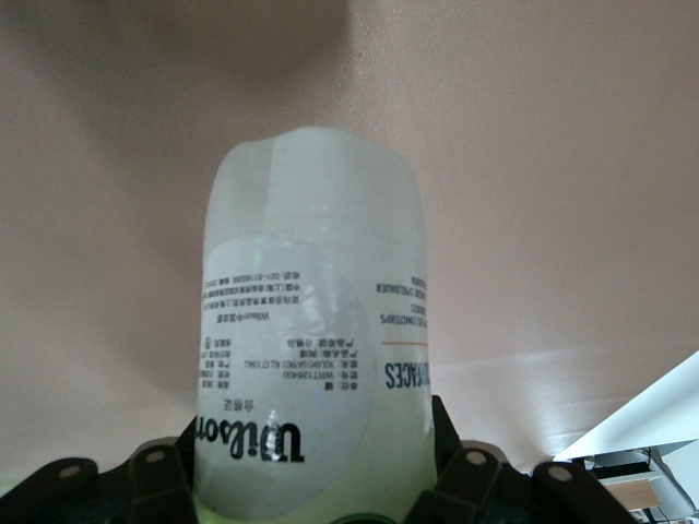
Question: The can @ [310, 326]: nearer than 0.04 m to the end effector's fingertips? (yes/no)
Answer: no

